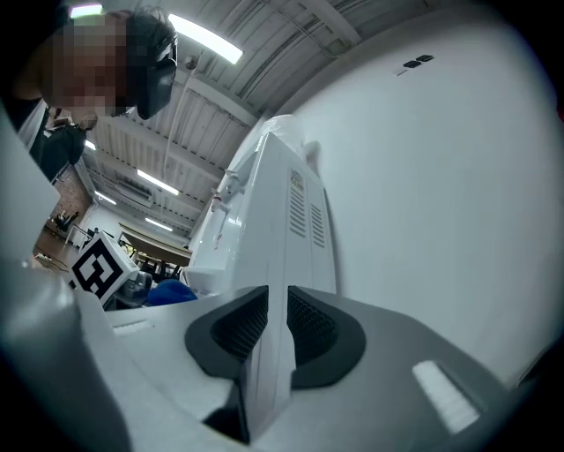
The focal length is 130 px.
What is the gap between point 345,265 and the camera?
321 millimetres

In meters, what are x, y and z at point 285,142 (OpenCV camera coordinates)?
(0.023, -0.325, 0.495)

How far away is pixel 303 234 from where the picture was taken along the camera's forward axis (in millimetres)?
275

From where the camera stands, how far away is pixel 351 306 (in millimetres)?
69

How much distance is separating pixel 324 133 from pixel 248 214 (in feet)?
2.448

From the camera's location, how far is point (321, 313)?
0.221 ft

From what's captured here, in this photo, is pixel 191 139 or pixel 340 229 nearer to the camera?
pixel 340 229

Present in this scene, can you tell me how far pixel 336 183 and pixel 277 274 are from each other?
0.410 metres

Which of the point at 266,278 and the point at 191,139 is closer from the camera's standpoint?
the point at 266,278

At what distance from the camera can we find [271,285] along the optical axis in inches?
6.90

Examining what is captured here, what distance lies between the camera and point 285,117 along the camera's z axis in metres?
0.591

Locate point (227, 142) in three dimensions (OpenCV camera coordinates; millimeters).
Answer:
(-1026, -1560, 2280)

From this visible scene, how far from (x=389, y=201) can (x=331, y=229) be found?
184mm

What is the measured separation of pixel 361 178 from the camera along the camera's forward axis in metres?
0.392

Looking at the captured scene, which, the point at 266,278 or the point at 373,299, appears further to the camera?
the point at 373,299

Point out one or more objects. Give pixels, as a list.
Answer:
- white wall [441, 176]

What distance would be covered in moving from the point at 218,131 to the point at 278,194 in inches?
106.59

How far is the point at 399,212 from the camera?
0.272 metres
